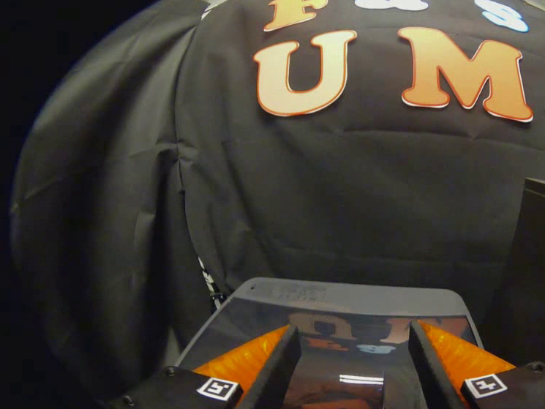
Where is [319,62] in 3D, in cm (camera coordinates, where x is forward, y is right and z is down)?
(57.8, 8.6, -47.7)

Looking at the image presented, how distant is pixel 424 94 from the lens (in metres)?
0.463

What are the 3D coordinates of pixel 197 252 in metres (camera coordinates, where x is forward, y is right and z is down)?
(0.836, -0.285, 0.185)

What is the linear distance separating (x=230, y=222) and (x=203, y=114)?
1.473ft

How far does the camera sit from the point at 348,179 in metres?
0.622

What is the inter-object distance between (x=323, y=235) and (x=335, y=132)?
0.345m

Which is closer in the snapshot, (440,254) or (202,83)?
(440,254)

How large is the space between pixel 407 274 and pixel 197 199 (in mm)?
736

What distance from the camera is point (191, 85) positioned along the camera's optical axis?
2.425 ft

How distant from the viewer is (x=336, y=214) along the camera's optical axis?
2.177 ft

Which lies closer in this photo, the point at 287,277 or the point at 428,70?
the point at 428,70

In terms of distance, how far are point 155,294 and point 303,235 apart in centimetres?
55.2

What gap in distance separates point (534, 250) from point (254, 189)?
0.736m

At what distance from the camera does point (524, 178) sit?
0.365 metres

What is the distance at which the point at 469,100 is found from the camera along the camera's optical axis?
404 mm

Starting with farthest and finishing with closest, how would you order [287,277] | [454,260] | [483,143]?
1. [287,277]
2. [454,260]
3. [483,143]

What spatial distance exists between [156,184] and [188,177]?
0.115 m

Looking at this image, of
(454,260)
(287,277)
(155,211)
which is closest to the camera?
(454,260)

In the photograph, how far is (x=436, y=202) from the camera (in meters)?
0.514

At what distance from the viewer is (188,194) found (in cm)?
79.2

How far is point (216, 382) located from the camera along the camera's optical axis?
0.069 m

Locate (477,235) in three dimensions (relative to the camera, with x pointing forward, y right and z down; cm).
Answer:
(46.8, 54.4, 8.5)

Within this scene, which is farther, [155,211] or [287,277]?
[287,277]
